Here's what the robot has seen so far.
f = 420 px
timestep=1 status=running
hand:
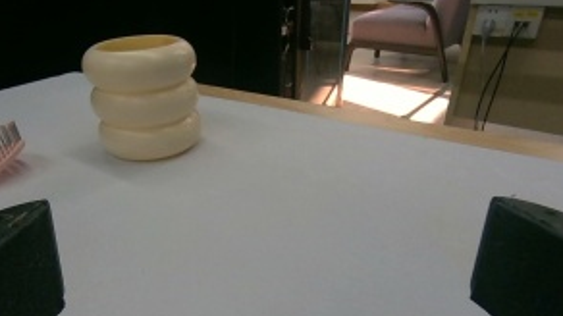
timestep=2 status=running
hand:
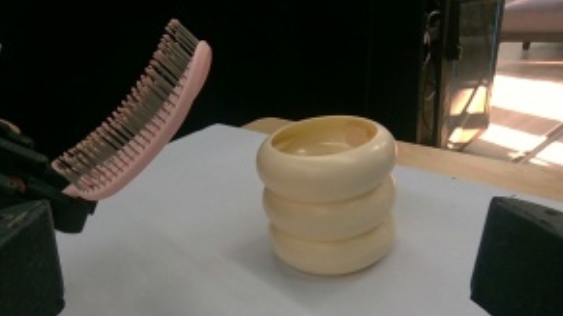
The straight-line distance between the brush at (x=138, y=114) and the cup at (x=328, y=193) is 13.4 centimeters.
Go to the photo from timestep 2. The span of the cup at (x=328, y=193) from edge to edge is 9.6 centimeters.
